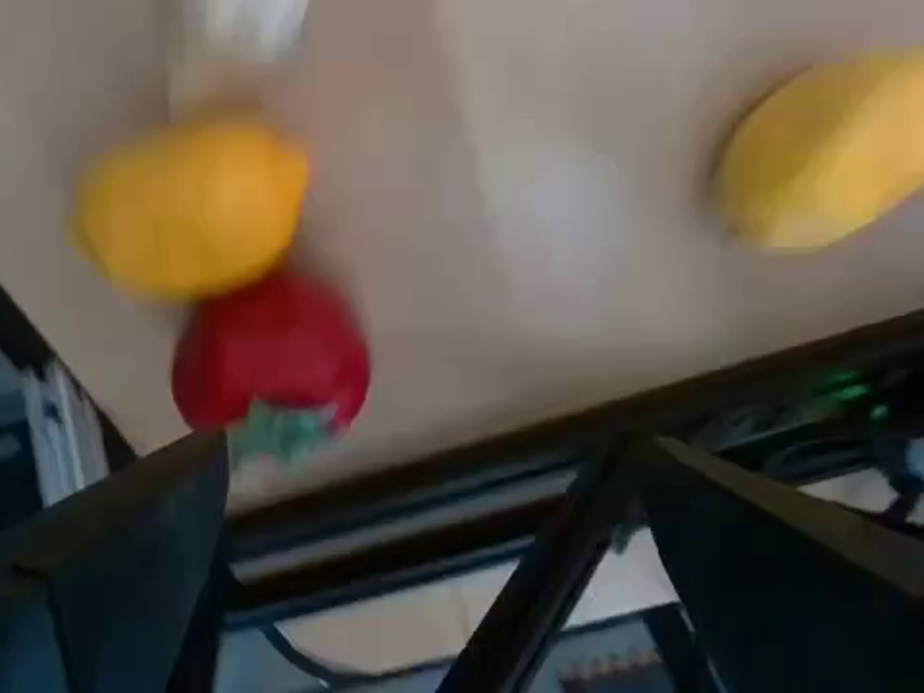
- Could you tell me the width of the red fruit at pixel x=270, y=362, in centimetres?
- 6.8 centimetres
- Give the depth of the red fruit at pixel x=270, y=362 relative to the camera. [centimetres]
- Maybe 20.3 centimetres.
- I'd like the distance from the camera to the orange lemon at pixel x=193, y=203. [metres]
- Approximately 0.179 metres.
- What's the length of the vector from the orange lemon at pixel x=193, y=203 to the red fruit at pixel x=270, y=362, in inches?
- They're about 2.2 inches apart.
